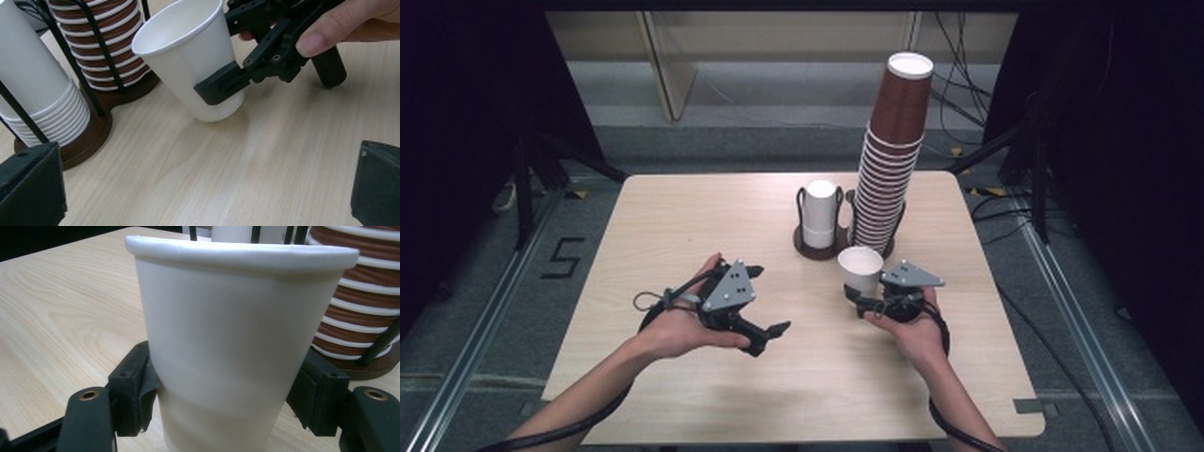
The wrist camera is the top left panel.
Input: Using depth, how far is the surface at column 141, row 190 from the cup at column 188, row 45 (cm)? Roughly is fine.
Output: About 13 cm apart.
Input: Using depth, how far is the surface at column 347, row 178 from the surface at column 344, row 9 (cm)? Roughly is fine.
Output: About 13 cm apart.
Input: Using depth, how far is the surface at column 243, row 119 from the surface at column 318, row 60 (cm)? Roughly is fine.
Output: About 9 cm apart.
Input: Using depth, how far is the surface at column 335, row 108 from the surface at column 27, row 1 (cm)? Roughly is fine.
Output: About 29 cm apart.
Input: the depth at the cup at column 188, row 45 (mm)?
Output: Looks like 230 mm.
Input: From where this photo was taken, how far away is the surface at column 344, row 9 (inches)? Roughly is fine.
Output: Close to 8 in.
